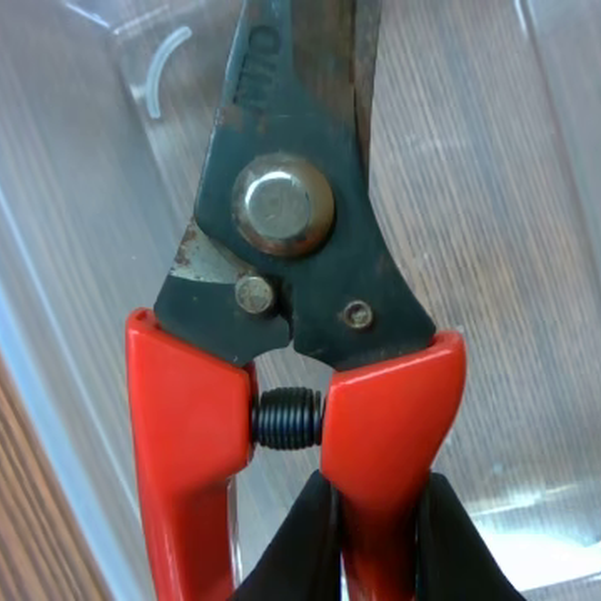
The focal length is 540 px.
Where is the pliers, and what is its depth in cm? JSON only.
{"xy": [282, 276], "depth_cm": 7.7}
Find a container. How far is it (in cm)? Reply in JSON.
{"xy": [561, 194], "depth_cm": 21.5}
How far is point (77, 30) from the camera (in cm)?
22.1
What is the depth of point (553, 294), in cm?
22.4
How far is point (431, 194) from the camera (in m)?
0.22
